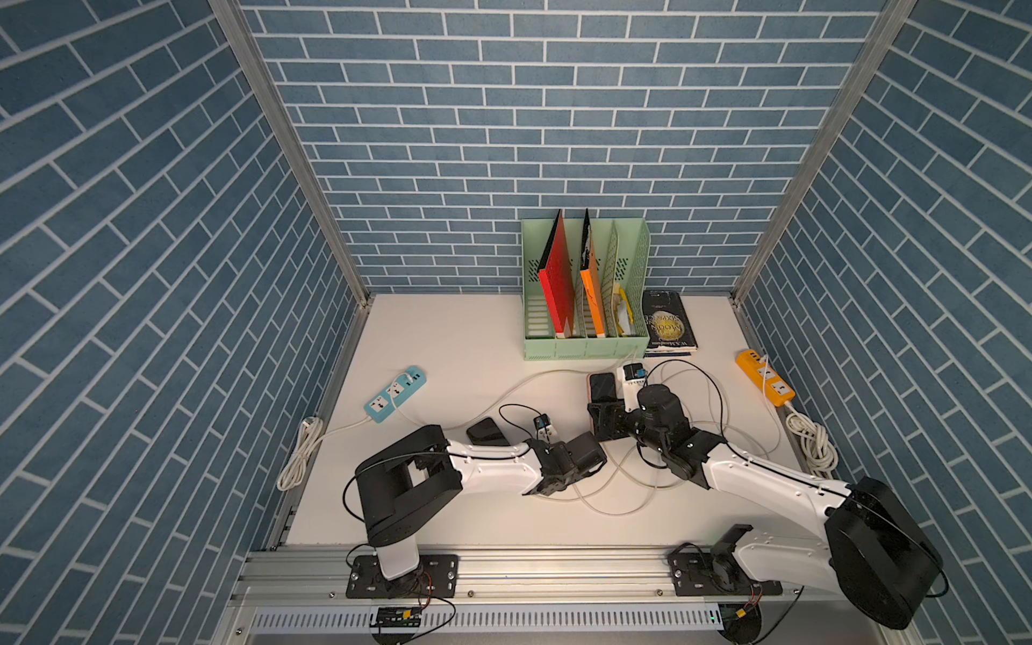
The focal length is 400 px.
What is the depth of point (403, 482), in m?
0.480
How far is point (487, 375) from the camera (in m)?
1.029
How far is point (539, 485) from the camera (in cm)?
61.7
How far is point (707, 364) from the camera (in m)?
1.076
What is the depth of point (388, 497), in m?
0.461
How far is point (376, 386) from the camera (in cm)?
102.6
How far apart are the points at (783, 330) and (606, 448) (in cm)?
58.7
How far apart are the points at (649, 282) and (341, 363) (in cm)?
95.0
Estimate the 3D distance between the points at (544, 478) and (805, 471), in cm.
68.7
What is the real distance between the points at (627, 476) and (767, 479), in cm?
38.6
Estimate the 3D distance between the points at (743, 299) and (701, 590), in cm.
86.7
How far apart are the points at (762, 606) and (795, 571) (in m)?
0.259
